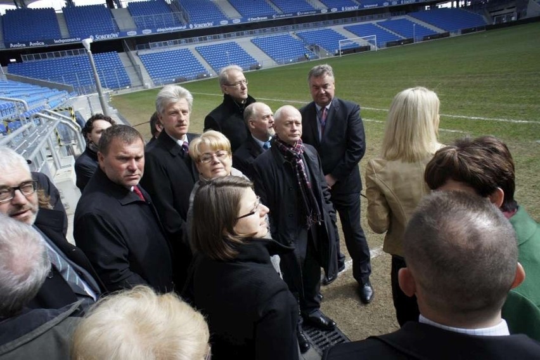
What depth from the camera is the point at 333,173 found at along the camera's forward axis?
11.4 ft

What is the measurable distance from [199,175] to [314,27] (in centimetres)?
5745

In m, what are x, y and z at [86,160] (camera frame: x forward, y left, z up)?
(3.60, 1.90, 0.20)

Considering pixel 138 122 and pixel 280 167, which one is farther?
pixel 138 122

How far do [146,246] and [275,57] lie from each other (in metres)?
46.9

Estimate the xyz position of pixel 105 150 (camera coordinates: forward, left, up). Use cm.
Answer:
(229, 108, 20)

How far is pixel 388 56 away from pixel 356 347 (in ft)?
109

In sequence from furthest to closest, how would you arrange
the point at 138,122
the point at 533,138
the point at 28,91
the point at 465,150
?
the point at 28,91 → the point at 138,122 → the point at 533,138 → the point at 465,150

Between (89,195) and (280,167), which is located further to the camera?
(280,167)

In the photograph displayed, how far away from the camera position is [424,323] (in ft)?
3.34

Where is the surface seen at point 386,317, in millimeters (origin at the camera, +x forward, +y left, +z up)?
(2965, -990, -1166)

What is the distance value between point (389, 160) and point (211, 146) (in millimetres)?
1340

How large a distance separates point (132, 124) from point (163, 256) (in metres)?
13.6

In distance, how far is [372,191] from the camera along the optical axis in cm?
242

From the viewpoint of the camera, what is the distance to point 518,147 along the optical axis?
5852 millimetres

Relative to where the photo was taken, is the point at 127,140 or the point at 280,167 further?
the point at 280,167

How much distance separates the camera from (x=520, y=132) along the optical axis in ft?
21.6

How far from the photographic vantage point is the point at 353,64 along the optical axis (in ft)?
91.7

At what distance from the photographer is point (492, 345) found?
3.01ft

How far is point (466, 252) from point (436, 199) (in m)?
0.21

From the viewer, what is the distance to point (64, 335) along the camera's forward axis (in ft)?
3.84

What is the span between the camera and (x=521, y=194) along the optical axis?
4344mm

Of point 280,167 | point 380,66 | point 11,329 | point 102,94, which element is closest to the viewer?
point 11,329
